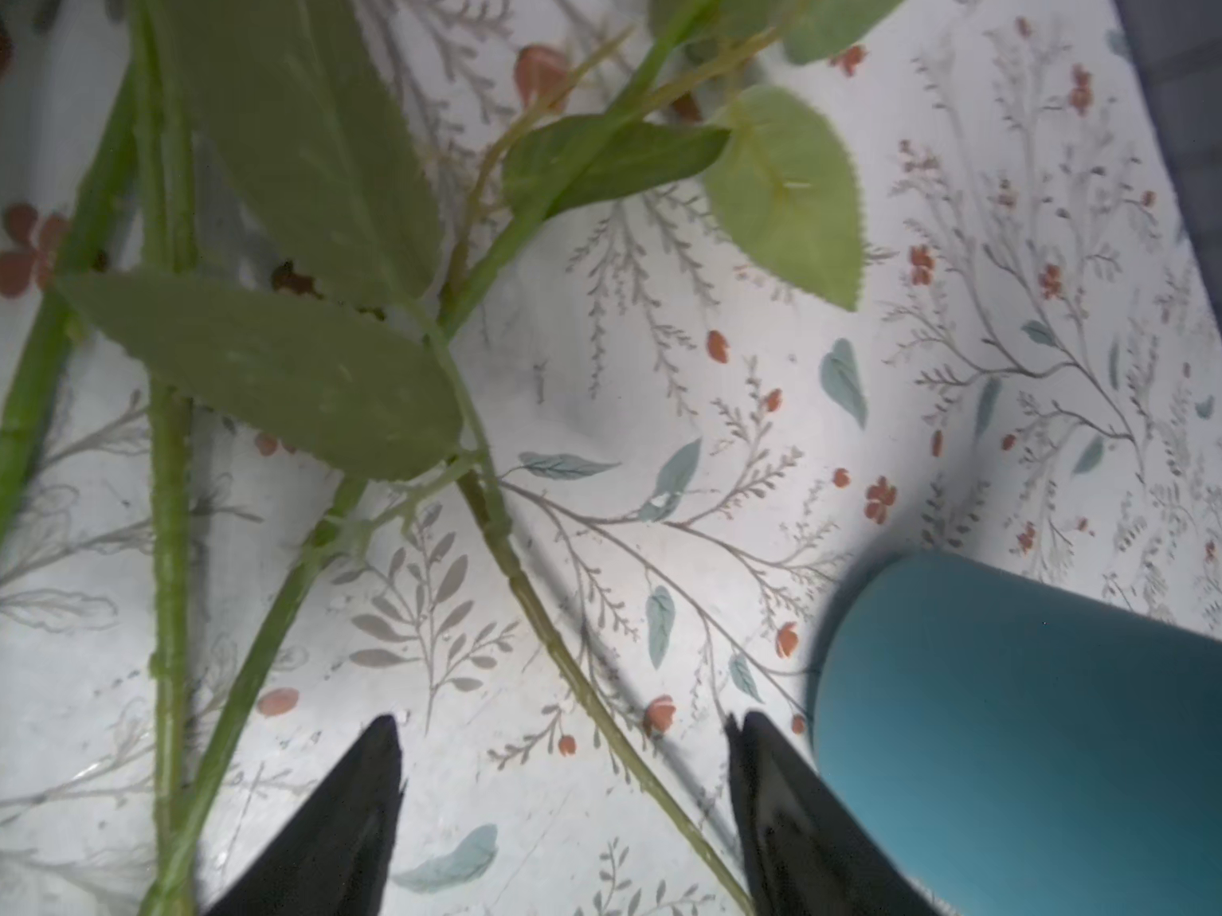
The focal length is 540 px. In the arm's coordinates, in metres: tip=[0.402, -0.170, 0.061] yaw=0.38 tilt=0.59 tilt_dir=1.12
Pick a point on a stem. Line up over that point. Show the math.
Stem: pixel (10, 452)
Where the gripper would land: (480, 642)
Offset right in the picture ≈ -0.081 m
Offset up in the picture ≈ 0.050 m
Picture right, in the arm's axes = (cos(yaw), sin(yaw)) = (cos(0.38), sin(0.38)) = (0.929, 0.371)
Picture up, in the arm's axes = (-sin(yaw), cos(yaw)) = (-0.371, 0.929)
Move = offset right × picture right + offset up × picture up = -0.081 × (0.929, 0.371) + 0.050 × (-0.371, 0.929) = (-0.094, 0.016) m
New position = tip + move = (0.402, -0.170) + (-0.094, 0.016) = (0.308, -0.154) m
Distance to move = √((-0.094)² + 0.016²) = 0.095 m
Already lined up (within 0.02 m)? 0.095 ≥ 0.02, so no
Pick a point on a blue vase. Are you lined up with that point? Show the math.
Blue vase: pixel (1078, 761)
Where the gripper would land: (480, 642)
Offset right in the picture ≈ 0.119 m
Offset up in the picture ≈ -0.022 m
Picture right, in the arm's axes = (cos(yaw), sin(yaw)) = (cos(0.38), sin(0.38)) = (0.929, 0.371)
Picture up, in the arm's axes = (-sin(yaw), cos(yaw)) = (-0.371, 0.929)
Move = offset right × picture right + offset up × picture up = 0.119 × (0.929, 0.371) + (-0.022) × (-0.371, 0.929) = (0.119, 0.024) m
New position = tip + move = (0.402, -0.170) + (0.119, 0.024) = (0.521, -0.146) m
Distance to move = √(0.119² + 0.024²) = 0.121 m
Lined up (within 0.02 m)? 0.121 ≥ 0.02, so no
